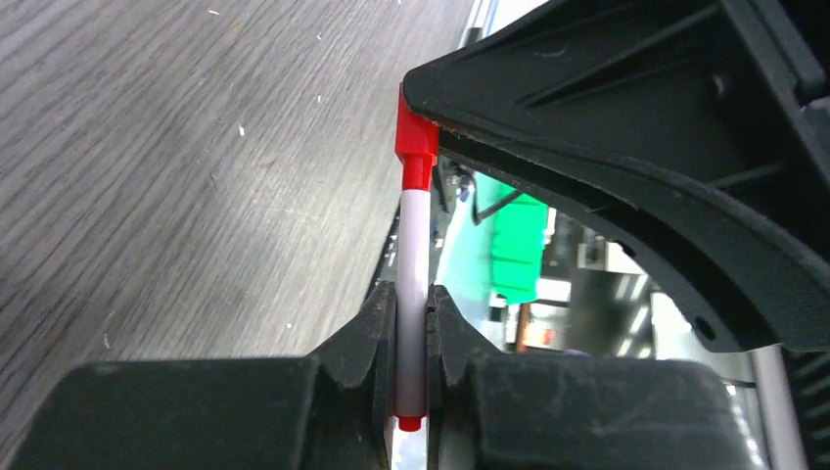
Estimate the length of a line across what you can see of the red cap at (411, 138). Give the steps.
Physical span ≈ 1.3 cm
Endpoints: (395, 138), (437, 140)
Apparent span = sqrt((437 - 395)^2 + (140 - 138)^2) = 42 px
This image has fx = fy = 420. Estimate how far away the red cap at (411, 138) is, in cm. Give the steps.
Depth = focal length * physical span / apparent span = 420 * 1.3 / 42 = 13.0 cm
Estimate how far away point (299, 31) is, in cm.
15.6
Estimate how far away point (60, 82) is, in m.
0.083
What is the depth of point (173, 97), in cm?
10.8
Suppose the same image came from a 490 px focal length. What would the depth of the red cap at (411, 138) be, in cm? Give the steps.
Depth = focal length * physical span / apparent span = 490 * 1.3 / 42 = 15.2 cm
